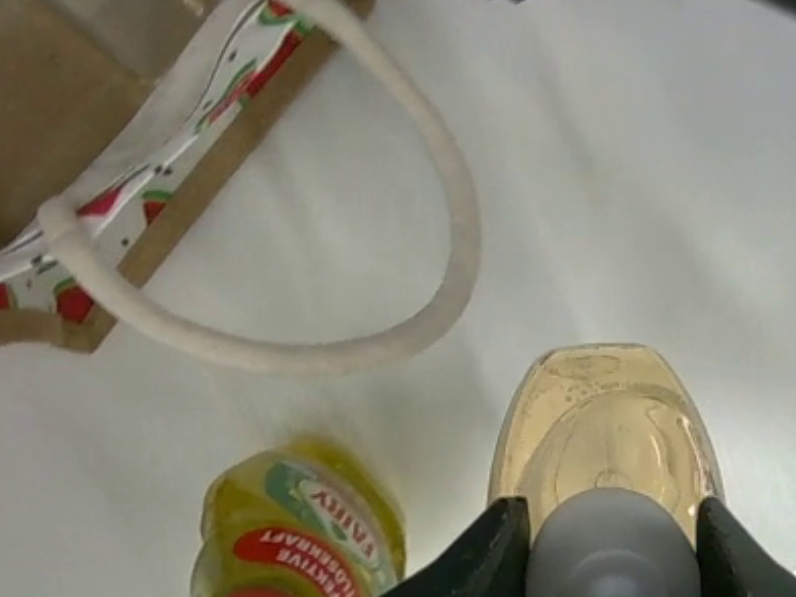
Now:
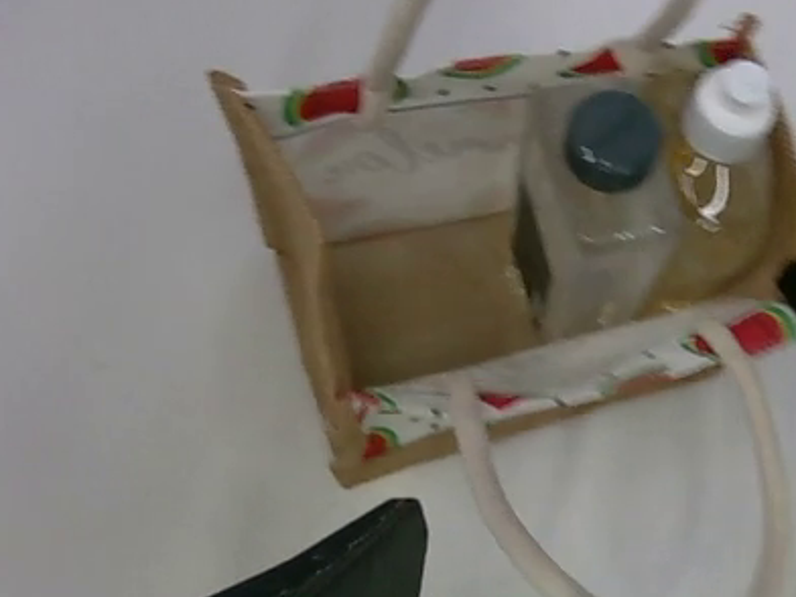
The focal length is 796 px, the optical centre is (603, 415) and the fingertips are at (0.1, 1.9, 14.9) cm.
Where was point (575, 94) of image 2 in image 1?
out of view
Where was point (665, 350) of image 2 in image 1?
[244, 37]
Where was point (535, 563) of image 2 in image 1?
[238, 348]
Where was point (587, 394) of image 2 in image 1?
[189, 144]
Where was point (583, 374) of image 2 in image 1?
[183, 117]
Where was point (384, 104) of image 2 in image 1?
out of view
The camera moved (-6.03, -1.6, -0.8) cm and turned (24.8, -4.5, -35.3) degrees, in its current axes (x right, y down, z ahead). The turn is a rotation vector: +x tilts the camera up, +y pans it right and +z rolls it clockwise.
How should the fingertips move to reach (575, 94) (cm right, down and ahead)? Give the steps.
Match in image 1: out of view, so can't triangulate
Depth by eye: about 30.5 cm
Right of the camera = (x - centre x) * depth / focal length = (575 - 603) * 30.5 / 796 = -1.1 cm
Down from the camera = (y - centre y) * depth / focal length = (94 - 415) * 30.5 / 796 = -12.3 cm
Offset = (right, down, depth) - fingertips = (-1.1, -12.3, 30.5) - (0.1, 1.9, 14.9) = (-1.2, -14.2, 15.6) cm
Between the fingers? no
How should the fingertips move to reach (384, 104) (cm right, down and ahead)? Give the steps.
Match in image 1: out of view, so can't triangulate
Depth by eye: about 30.3 cm
Right of the camera = (x - centre x) * depth / focal length = (384 - 603) * 30.3 / 796 = -8.3 cm
Down from the camera = (y - centre y) * depth / focal length = (104 - 415) * 30.3 / 796 = -11.8 cm
Offset = (right, down, depth) - fingertips = (-8.3, -11.8, 30.3) - (0.1, 1.9, 14.9) = (-8.4, -13.7, 15.4) cm
Between the fingers? no
